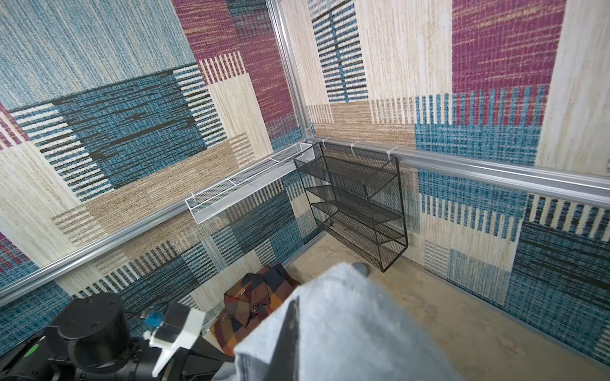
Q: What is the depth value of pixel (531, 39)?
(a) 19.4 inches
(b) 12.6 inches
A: b
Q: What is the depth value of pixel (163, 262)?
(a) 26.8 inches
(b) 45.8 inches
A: a
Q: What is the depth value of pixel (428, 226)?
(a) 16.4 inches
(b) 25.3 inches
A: b
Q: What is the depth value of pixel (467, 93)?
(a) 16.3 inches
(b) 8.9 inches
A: a
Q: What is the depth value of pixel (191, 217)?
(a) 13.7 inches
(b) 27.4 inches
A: b
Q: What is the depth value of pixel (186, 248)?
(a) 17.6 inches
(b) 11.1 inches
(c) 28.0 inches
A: c
